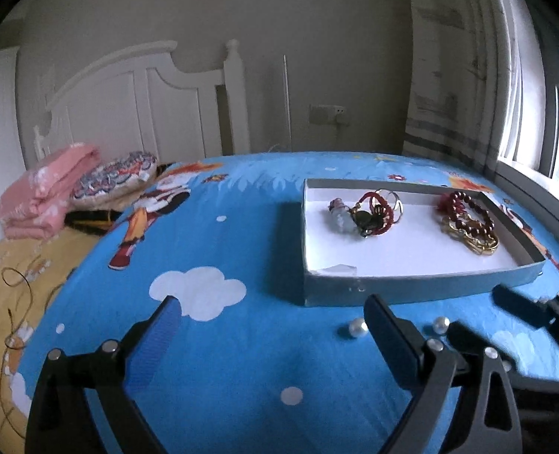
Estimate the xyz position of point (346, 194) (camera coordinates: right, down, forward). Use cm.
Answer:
(8.7, -4.3, 28.9)

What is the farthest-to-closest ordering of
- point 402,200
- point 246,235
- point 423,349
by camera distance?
point 402,200 → point 246,235 → point 423,349

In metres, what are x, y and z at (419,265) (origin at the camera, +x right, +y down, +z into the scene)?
(0.133, 0.035, 0.187)

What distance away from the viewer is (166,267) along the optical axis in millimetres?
205

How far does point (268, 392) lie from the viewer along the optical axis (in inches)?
4.26

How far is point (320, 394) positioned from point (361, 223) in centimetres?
16.5

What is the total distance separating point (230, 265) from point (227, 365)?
0.098 metres

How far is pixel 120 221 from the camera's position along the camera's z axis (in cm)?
28.8

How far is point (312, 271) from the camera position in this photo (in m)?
0.146

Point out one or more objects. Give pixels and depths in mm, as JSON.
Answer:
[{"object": "grey tray", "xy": [404, 287], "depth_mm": 143}, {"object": "blue cartoon bedsheet", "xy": [236, 220], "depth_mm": 274}]

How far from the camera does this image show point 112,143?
897 mm

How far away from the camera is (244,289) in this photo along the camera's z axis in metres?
0.180

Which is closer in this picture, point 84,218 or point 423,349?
point 423,349

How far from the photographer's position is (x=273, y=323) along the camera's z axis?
151 millimetres

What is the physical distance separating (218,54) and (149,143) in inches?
20.53

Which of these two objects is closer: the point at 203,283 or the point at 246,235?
the point at 203,283

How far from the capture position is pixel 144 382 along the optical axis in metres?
0.059

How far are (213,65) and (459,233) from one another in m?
1.002
